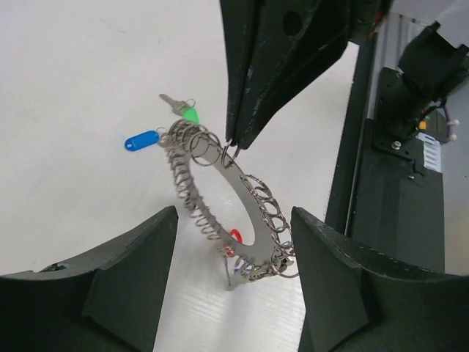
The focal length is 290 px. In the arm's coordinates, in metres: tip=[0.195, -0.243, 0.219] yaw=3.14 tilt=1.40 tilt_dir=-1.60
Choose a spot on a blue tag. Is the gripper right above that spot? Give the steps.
Blue tag: pixel (147, 138)
Spot straight below the gripper: (208, 284)
Error right in the image ~ -0.095 m
Error up in the image ~ 0.189 m
Image right, in the arm's axes = (cos(yaw), sin(yaw)) = (cos(3.14), sin(3.14)) = (-1.000, 0.002)
Image up, in the arm's axes = (-sin(yaw), cos(yaw)) = (-0.002, -1.000)
Move = error right * image right + error up * image up = -0.095 * (-1.000, 0.002) + 0.189 * (-0.002, -1.000) = (0.095, -0.189) m
Target = tip + move = (0.195, -0.243) + (0.095, -0.189) = (0.290, -0.432) m
Length of the move = sqrt(0.095**2 + (-0.189)**2) = 0.212 m
Lined up (within 0.02 m)? 0.212 >= 0.02, so no
